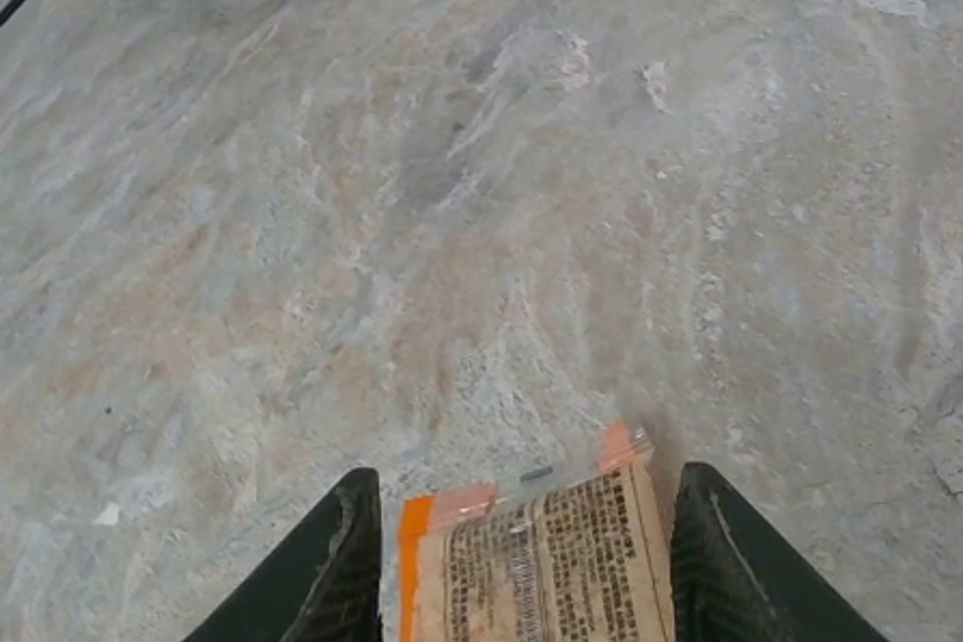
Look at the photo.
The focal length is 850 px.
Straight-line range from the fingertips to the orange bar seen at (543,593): 4.4 in.
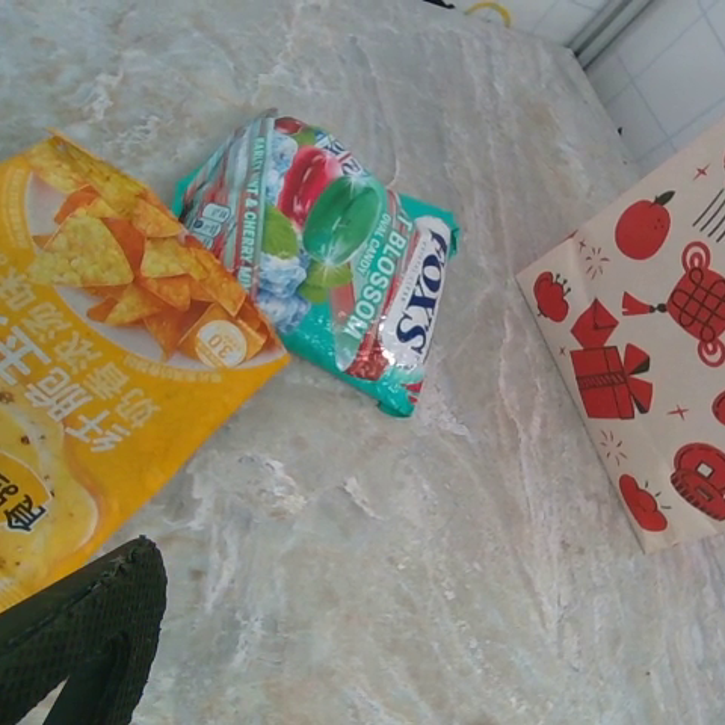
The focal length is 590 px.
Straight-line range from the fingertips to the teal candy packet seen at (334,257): 8.5 in.
